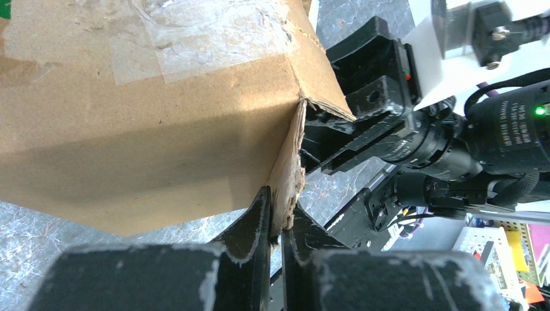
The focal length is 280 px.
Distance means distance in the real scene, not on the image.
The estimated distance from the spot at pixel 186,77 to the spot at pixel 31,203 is 10.5 centimetres.
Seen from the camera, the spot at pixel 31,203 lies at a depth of 13.5 centimetres.
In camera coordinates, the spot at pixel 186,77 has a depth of 10.6 centimetres.
